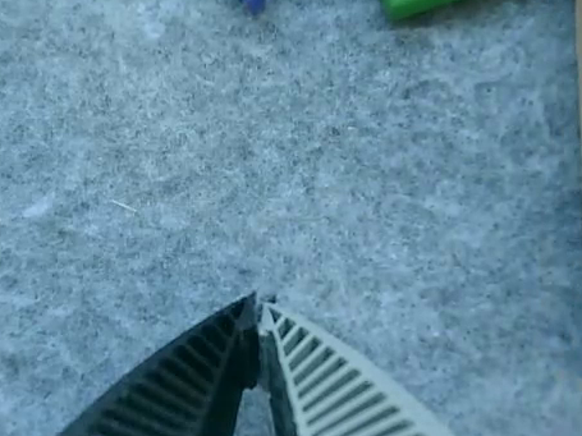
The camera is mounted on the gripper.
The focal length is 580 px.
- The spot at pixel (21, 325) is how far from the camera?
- 13.7 centimetres
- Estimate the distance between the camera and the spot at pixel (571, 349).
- 12.4 centimetres
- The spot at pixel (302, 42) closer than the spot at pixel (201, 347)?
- no
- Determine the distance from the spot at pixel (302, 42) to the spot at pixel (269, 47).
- 0.8 centimetres
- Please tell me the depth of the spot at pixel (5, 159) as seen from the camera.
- 14.1 centimetres
